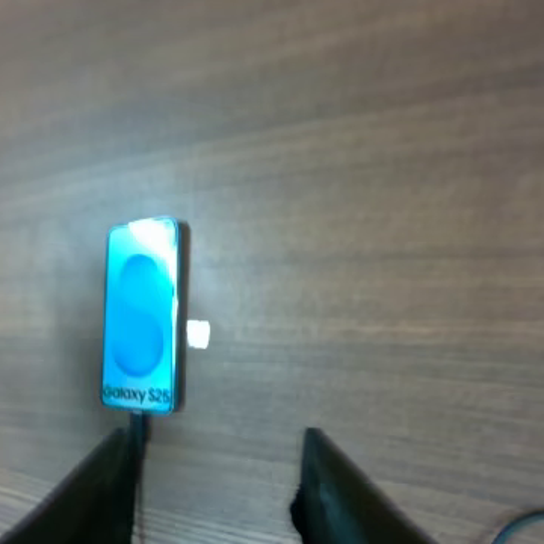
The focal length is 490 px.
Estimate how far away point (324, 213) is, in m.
0.329
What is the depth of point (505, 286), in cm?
27.5
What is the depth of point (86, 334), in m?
0.408
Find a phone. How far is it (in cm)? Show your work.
Location: (141, 383)
Endpoints: (140, 409), (149, 219)
Apparent span = √((149 − 140)² + (409 − 219)²) = 190 px
Physical span ≈ 14.5 cm
Depth = focal length × physical span ÷ apparent span = 490 × 14.5 ÷ 190 = 37.4 cm
